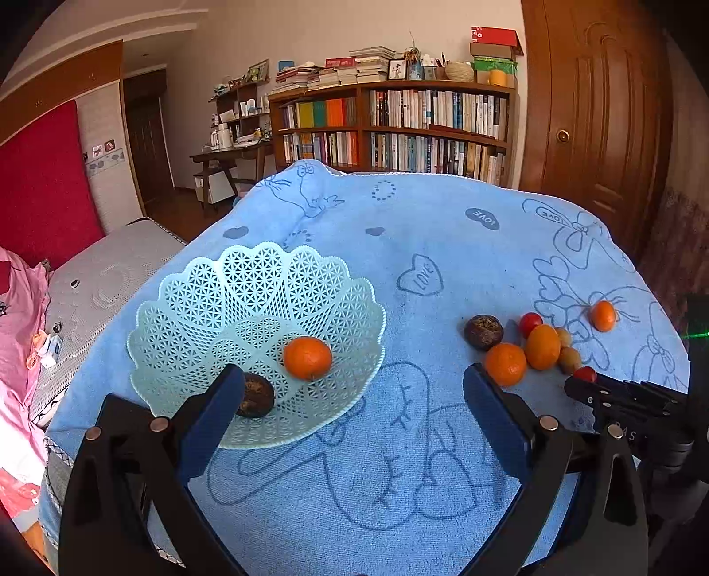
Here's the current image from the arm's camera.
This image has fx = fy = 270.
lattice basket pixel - x=186, y=310
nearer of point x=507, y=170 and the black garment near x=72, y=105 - Black garment not found.
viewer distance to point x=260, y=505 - 134 mm.
